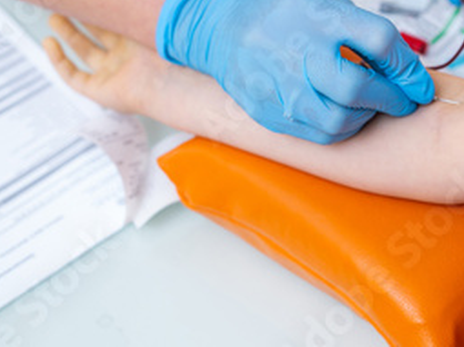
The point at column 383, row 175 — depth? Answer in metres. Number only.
0.697
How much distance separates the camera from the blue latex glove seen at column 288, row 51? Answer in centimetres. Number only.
68.9
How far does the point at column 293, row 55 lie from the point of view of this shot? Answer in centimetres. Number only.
68.7
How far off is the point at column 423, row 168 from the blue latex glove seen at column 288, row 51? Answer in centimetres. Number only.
11.4
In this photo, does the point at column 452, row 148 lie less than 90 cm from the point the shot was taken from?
Yep.
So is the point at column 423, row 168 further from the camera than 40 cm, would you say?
Yep.
